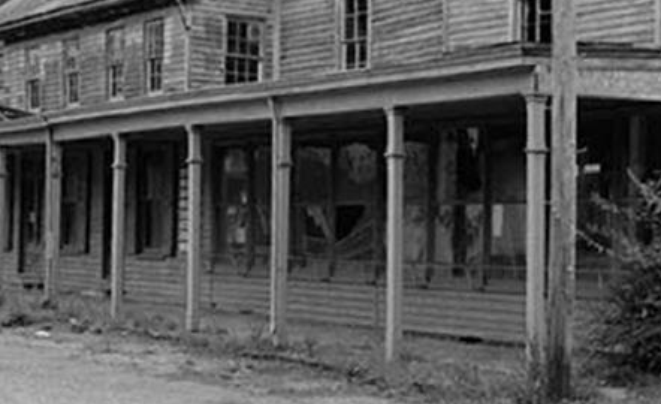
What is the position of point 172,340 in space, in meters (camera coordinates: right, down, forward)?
(-2.10, 1.84, 18.80)

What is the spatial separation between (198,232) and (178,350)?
2411 mm

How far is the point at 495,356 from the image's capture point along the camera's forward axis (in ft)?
54.7

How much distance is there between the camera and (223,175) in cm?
2451

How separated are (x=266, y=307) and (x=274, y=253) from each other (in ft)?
18.8

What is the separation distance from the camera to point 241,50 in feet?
83.8

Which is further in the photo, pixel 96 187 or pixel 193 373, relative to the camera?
pixel 96 187

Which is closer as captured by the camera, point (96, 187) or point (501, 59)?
point (501, 59)

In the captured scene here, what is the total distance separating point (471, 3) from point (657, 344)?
25.3ft

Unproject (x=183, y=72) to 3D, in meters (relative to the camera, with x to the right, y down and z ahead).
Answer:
(-2.66, -2.34, 25.19)

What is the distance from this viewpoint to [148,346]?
18.4m

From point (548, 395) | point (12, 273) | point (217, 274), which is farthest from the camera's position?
point (12, 273)

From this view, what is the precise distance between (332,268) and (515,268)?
445 centimetres

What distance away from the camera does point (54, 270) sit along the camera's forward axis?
77.3 feet

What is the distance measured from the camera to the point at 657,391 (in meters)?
13.2

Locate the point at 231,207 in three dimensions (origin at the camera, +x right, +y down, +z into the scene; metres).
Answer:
(-1.73, 0.09, 24.44)

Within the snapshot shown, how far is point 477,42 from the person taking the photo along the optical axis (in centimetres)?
1999

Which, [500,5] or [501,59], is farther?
[500,5]

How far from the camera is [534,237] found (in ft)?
44.2

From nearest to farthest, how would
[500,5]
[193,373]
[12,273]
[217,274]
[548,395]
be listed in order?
[548,395] → [193,373] → [500,5] → [217,274] → [12,273]

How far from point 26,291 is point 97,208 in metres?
2.20

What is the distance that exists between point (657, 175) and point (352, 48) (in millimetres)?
8078

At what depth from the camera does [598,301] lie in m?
16.5
